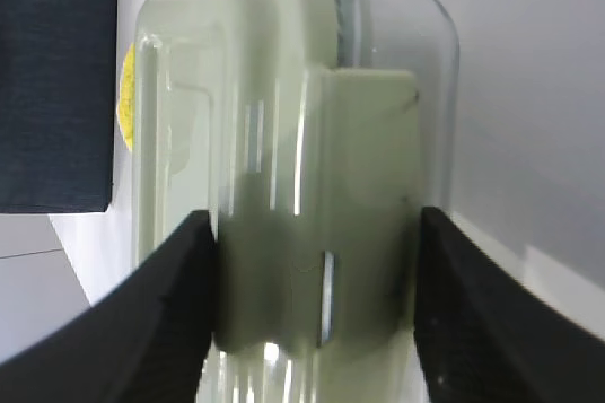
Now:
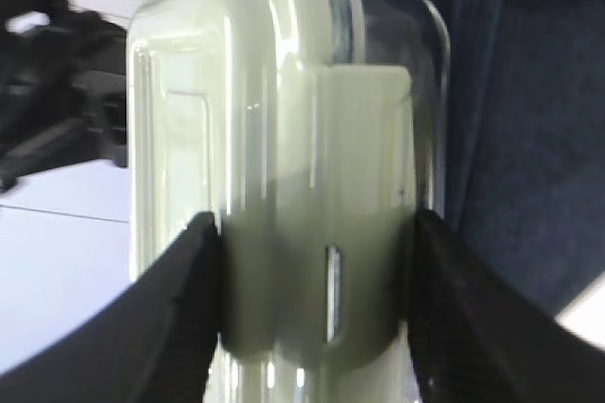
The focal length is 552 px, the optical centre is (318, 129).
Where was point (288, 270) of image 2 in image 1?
moved
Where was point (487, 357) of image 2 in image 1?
on the gripper
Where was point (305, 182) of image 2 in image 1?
moved
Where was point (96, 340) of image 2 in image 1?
on the gripper
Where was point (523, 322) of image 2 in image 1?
on the gripper
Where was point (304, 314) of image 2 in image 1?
moved
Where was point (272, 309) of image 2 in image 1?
moved
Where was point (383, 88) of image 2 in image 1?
moved
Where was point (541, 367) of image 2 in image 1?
on the gripper
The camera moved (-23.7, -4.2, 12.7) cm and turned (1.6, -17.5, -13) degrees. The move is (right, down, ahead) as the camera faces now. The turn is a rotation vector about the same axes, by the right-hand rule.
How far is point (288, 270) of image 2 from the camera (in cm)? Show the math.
In image 1: it moved, so can't triangulate
Depth ~ 9.8 cm
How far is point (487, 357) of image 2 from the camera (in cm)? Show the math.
In image 1: it moves with the camera, so can't triangulate
Depth ~ 6.9 cm
